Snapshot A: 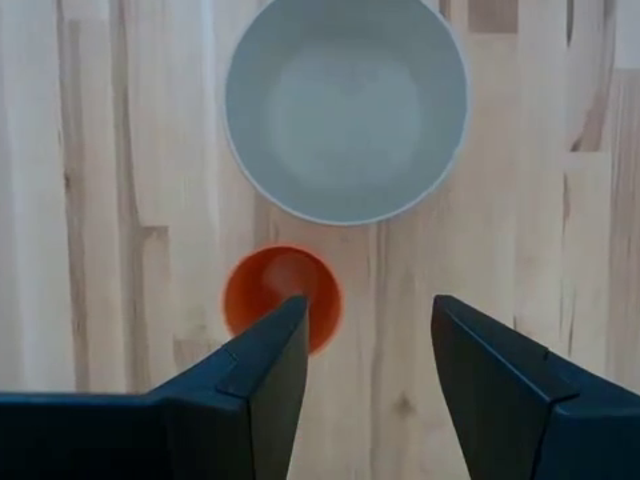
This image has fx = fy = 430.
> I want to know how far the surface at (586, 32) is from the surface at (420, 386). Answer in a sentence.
In the real scene, the surface at (586, 32) and the surface at (420, 386) are separated by 35.0 cm, point to point.
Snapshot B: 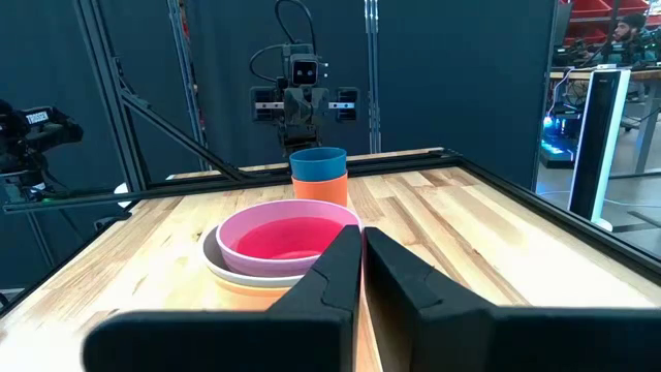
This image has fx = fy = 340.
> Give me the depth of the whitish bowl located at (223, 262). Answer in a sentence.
The camera is separated from the whitish bowl located at (223, 262) by 31.3 cm.
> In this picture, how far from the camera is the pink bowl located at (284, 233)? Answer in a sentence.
The distance from the camera to the pink bowl located at (284, 233) is 41.3 cm.
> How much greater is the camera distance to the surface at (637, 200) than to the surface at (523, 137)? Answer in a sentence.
In this image, the surface at (637, 200) is behind the surface at (523, 137) by roughly 103.1 cm.
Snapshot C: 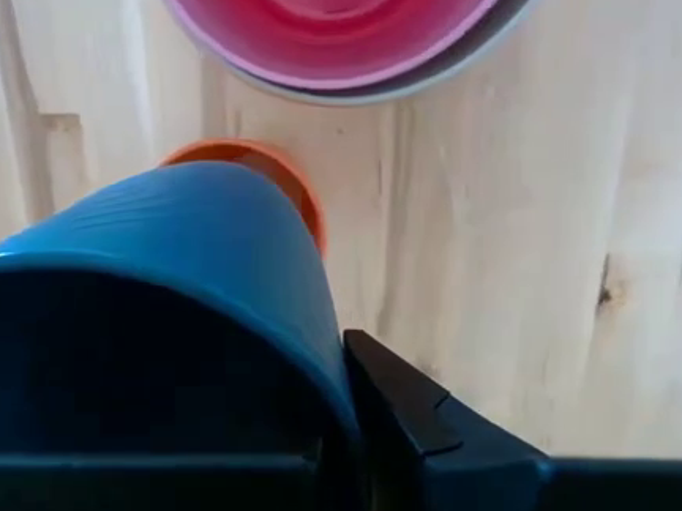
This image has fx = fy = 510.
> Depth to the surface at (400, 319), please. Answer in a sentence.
Along the camera's viewing axis, the surface at (400, 319) is 32.6 cm out.
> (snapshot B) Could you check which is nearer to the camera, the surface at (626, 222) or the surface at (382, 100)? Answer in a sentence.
Between the surface at (626, 222) and the surface at (382, 100), the one more in the foreground is the surface at (382, 100).
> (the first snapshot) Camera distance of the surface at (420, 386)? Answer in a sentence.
The photo places the surface at (420, 386) at a depth of 38.9 cm.
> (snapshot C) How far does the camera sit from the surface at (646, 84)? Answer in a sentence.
The depth of the surface at (646, 84) is 29.3 cm.
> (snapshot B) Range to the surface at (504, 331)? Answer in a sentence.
The distance between the lens and the surface at (504, 331) is 3.6 cm.
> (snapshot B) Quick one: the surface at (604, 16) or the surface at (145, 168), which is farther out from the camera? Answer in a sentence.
As for the surface at (145, 168) and the surface at (604, 16), the farther away is the surface at (604, 16).
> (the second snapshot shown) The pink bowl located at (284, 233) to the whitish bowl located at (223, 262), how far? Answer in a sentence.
The 3D distance between the pink bowl located at (284, 233) and the whitish bowl located at (223, 262) comes to 11.1 cm.
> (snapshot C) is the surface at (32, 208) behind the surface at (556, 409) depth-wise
Nope.
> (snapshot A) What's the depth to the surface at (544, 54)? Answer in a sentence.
The distance between the lens and the surface at (544, 54) is 37.8 cm.
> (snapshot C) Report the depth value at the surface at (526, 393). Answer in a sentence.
From the lens, the surface at (526, 393) is about 34.3 cm away.
